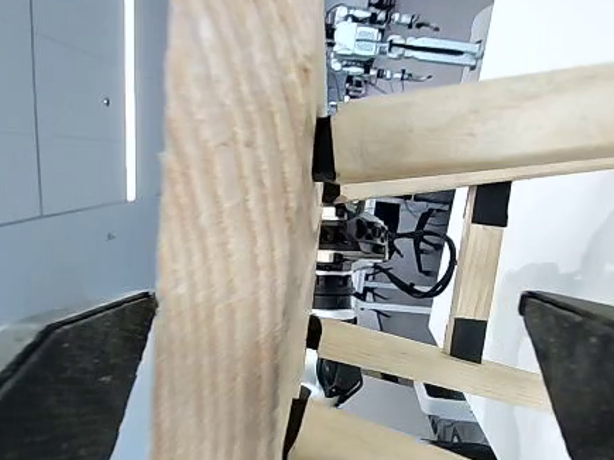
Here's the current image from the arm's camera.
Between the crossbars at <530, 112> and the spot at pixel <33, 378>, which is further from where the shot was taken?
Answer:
The crossbars at <530, 112>.
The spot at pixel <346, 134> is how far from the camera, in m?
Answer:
About 0.099m.
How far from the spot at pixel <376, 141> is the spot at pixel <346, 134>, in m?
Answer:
About 0.007m.
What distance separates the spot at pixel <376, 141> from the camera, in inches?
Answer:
About 3.9in.
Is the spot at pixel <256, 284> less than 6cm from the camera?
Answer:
No.
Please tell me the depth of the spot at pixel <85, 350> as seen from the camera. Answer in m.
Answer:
About 0.080m.
